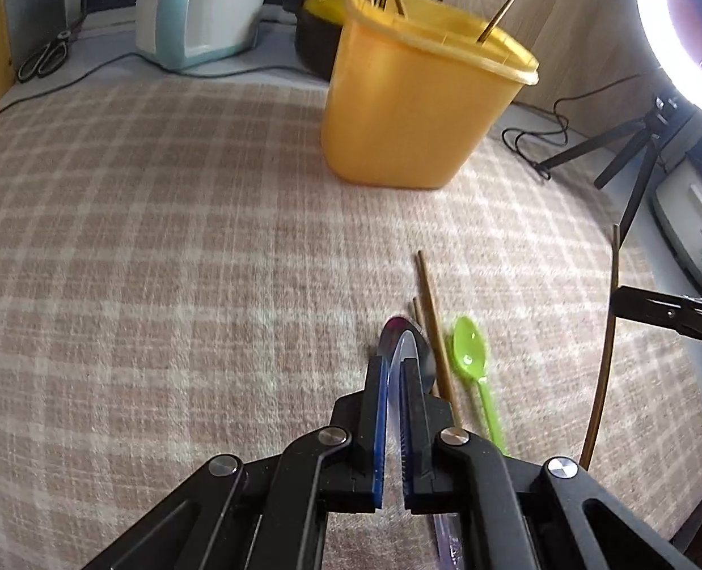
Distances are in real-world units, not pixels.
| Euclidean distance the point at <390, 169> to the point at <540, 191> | 215 mm |
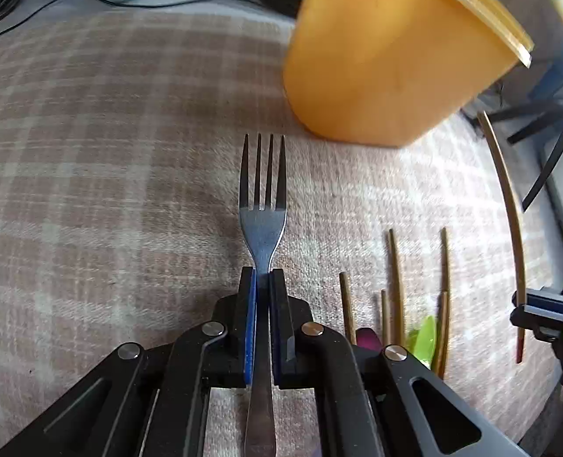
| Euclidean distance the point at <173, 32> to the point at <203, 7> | 78 mm |
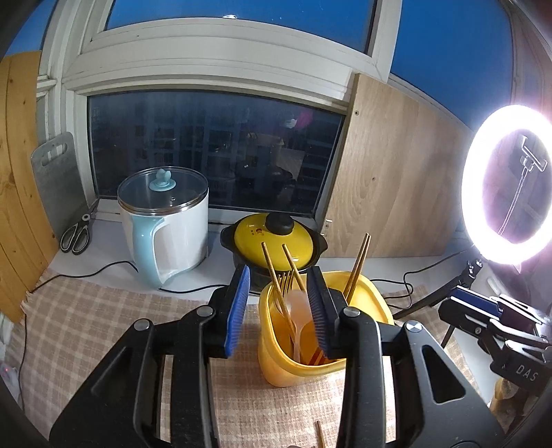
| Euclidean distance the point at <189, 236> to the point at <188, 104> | 281 mm |
